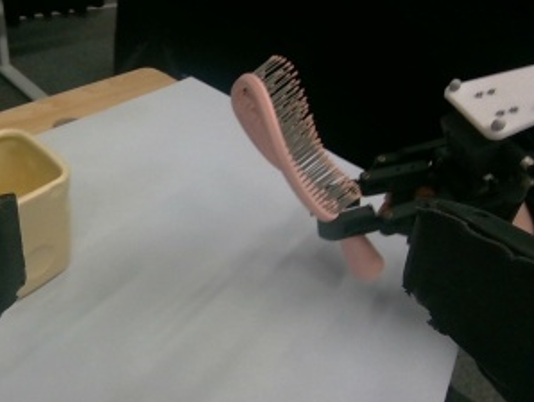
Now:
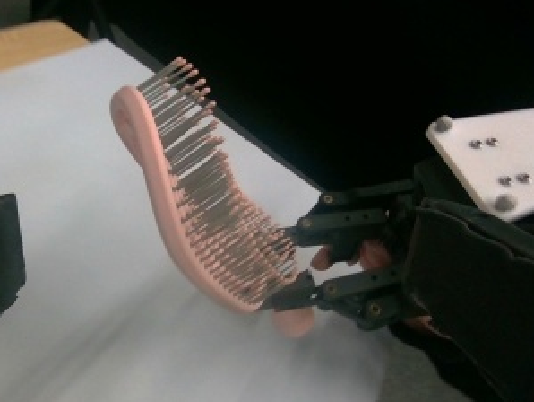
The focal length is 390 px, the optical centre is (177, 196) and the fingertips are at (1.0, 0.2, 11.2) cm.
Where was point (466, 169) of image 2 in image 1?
[473, 111]
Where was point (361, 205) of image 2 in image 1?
[408, 159]
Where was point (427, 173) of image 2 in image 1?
[451, 123]
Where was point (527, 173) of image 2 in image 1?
[517, 106]
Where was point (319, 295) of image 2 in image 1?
[380, 220]
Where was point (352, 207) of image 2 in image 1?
[401, 161]
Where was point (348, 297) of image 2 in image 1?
[402, 219]
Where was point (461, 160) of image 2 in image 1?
[469, 106]
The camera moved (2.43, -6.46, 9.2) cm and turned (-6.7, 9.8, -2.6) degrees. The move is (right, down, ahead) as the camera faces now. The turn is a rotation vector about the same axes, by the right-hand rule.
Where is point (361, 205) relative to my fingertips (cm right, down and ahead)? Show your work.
In image 1: (408, 159)
Lens distortion: small
Corrected for the turn = (408, 159) rotated by (6.7, -9.8, 2.6) degrees = (330, 126)
Shift in y = 126 − 205 = -79 px
Pixels from centre = 126 − 196 = -70 px
Depth = (focal length × move down − pixels from centre × move ahead) ÷ shift = (390 × (-6.46) − (-70) × 9.2) ÷ (-79) = (-2519.4 − (-644)) ÷ (-79) = -1875.4 ÷ (-79) = 23.7 cm
Right of the camera = (x − centre x) × depth ÷ focal length = (361 − 177) × 23.7 ÷ 390 = 11.2 cm
Down from the camera = (y − centre y) × depth ÷ focal length = (205 − 196) × 23.7 ÷ 390 = 0.5 cm
Offset = (right, down, depth) − fingertips = (11.2, 0.5, 23.7) − (1.0, 0.2, 11.2) = (10.2, 0.3, 12.5) cm
Would the fingertips close on that exact spot? no
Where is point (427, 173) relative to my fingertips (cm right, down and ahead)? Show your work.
In image 1: (451, 123)
Lens distortion: small
Corrected for the turn = (451, 123) rotated by (6.7, -9.8, 2.6) degrees = (370, 94)
Shift in y = 94 − 173 = -79 px
Pixels from centre = 94 − 196 = -102 px
Depth = (focal length × move down − pixels from centre × move ahead) ÷ shift = (390 × (-6.46) − (-102) × 9.2) ÷ (-79) = (-2519.4 − (-938.4)) ÷ (-79) = -1581 ÷ (-79) = 20.0 cm
Right of the camera = (x − centre x) × depth ÷ focal length = (427 − 177) × 20.0 ÷ 390 = 12.8 cm
Down from the camera = (y − centre y) × depth ÷ focal length = (173 − 196) × 20.0 ÷ 390 = -1.2 cm
Offset = (right, down, depth) − fingertips = (12.8, -1.2, 20.0) − (1.0, 0.2, 11.2) = (11.8, -1.4, 8.8) cm
Would the fingertips close on that exact spot? no
